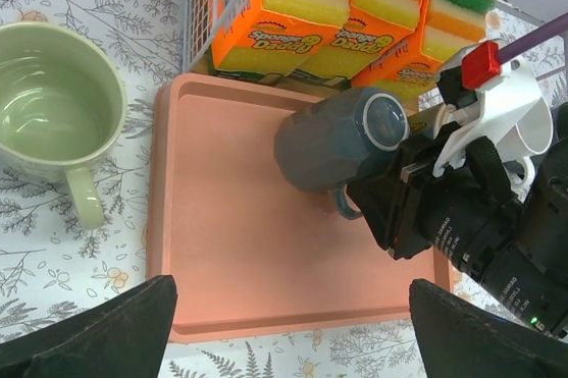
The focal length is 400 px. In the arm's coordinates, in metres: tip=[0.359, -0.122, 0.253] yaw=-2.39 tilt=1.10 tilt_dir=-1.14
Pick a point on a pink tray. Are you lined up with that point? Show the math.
Pink tray: pixel (233, 266)
Going straight down, the gripper lands at: (152, 288)
Gap right in the image ≈ 0.066 m
Gap up in the image ≈ 0.021 m
Image right, in the arm's axes = (cos(yaw), sin(yaw)) = (cos(-2.39), sin(-2.39)) = (-0.731, -0.683)
Image up, in the arm's axes = (-sin(yaw), cos(yaw)) = (0.683, -0.731)
Move = gap right * image right + gap up * image up = 0.066 * (-0.731, -0.683) + 0.021 * (0.683, -0.731) = (-0.034, -0.060) m
Target = tip + move = (0.359, -0.122) + (-0.034, -0.060) = (0.325, -0.182) m
Distance to move = sqrt((-0.034)^2 + (-0.060)^2) = 0.069 m
Lined up (within 0.02 m)? 0.069 >= 0.02, so no
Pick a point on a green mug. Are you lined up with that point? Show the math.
Green mug: pixel (48, 97)
Going straight down, the gripper lands at: (152, 288)
Gap right in the image ≈ -0.089 m
Gap up in the image ≈ 0.145 m
Image right, in the arm's axes = (cos(yaw), sin(yaw)) = (cos(-2.39), sin(-2.39)) = (-0.731, -0.683)
Image up, in the arm's axes = (-sin(yaw), cos(yaw)) = (0.683, -0.731)
Move = gap right * image right + gap up * image up = -0.089 * (-0.731, -0.683) + 0.145 * (0.683, -0.731) = (0.164, -0.045) m
Target = tip + move = (0.359, -0.122) + (0.164, -0.045) = (0.523, -0.167) m
Distance to move = sqrt(0.164^2 + (-0.045)^2) = 0.170 m
Lined up (within 0.02 m)? 0.170 >= 0.02, so no
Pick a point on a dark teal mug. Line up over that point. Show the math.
Dark teal mug: pixel (328, 143)
Going straight down, the gripper lands at: (152, 288)
Gap right in the image ≈ 0.111 m
Gap up in the image ≈ 0.119 m
Image right, in the arm's axes = (cos(yaw), sin(yaw)) = (cos(-2.39), sin(-2.39)) = (-0.731, -0.683)
Image up, in the arm's axes = (-sin(yaw), cos(yaw)) = (0.683, -0.731)
Move = gap right * image right + gap up * image up = 0.111 * (-0.731, -0.683) + 0.119 * (0.683, -0.731) = (0.000, -0.163) m
Target = tip + move = (0.359, -0.122) + (0.000, -0.163) = (0.359, -0.285) m
Distance to move = sqrt(0.000^2 + (-0.163)^2) = 0.163 m
Already lined up (within 0.02 m)? 0.163 >= 0.02, so no
